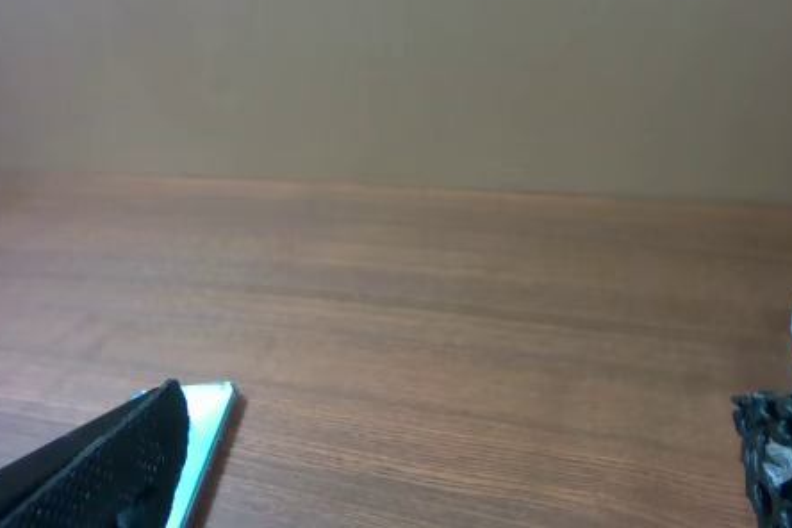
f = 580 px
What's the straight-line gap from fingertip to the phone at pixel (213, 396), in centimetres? 31
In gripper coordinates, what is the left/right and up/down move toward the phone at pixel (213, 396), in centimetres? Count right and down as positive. [-16, 18]
